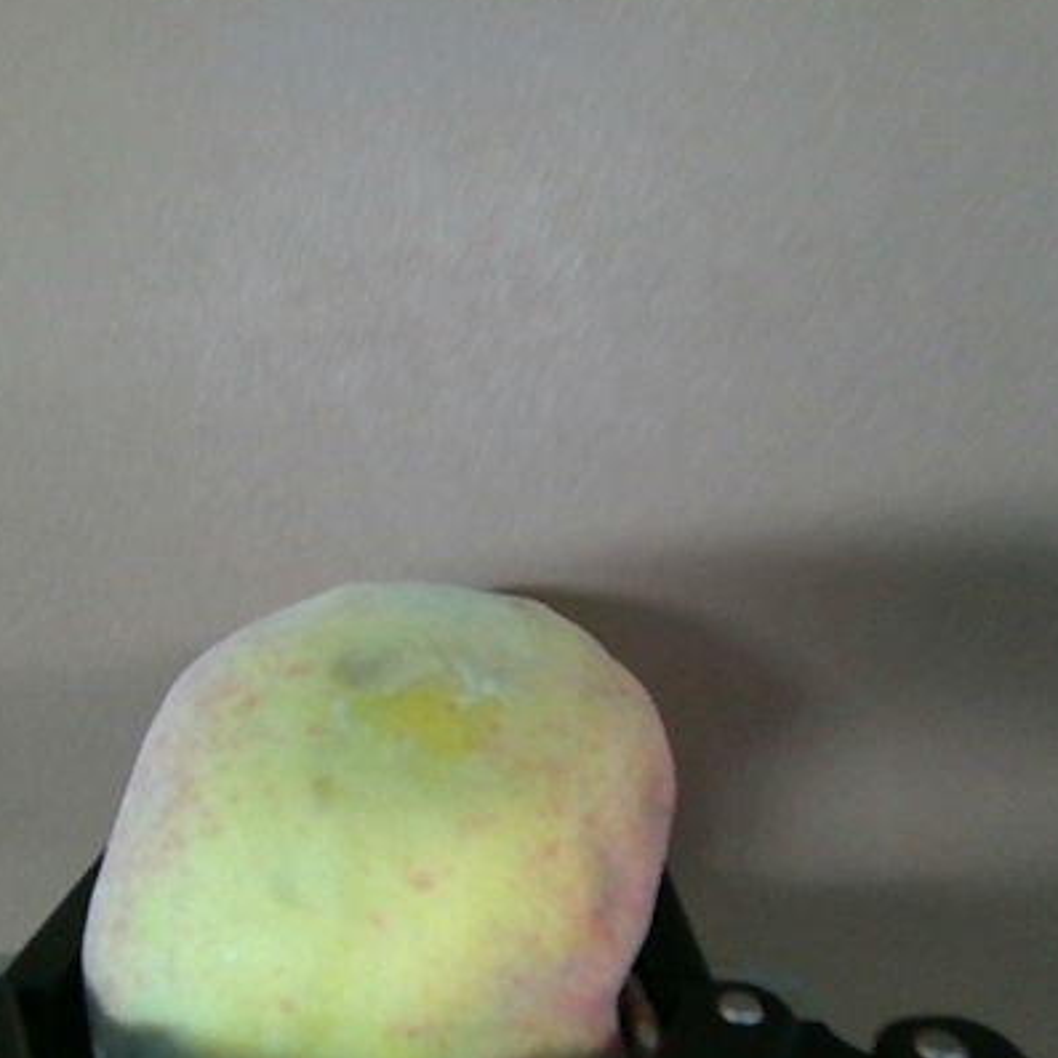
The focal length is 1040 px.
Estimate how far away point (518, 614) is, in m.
0.130
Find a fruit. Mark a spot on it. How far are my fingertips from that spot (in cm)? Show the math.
Where the fingertips would meet: at (389, 893), depth ≈ 16.4 cm
Fruit: at (371, 912), depth ≈ 10.0 cm
Forward = object depth - fingertip depth = 10.0 - 16.4 = -6.4 cm
Right of the fingertips ≈ 0.3 cm
Down from the fingertips ≈ -2.2 cm
Straight-line distance = sqrt(forward^2 + right^2 + down^2) = sqrt((-6.4)^2 + 0.3^2 + (-2.2)^2) = 6.8 cm
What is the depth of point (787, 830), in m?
0.157
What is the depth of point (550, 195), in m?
0.161
